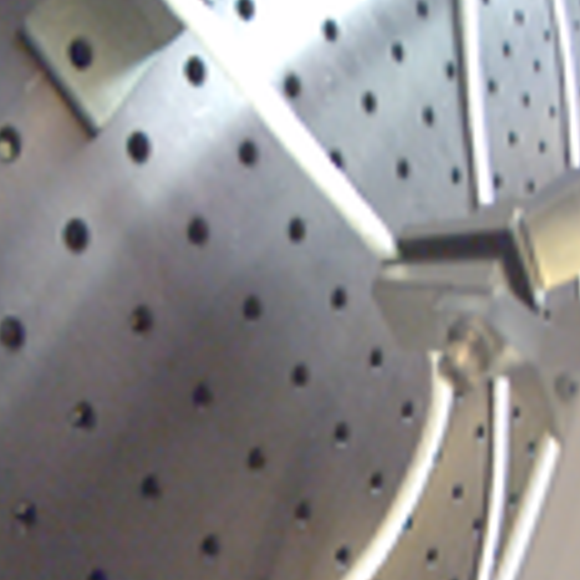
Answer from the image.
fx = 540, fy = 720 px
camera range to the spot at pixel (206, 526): 153 mm
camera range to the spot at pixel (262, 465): 166 mm
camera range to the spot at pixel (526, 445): 270 mm
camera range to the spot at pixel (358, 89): 186 mm
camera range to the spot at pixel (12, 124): 117 mm
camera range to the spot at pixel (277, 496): 169 mm
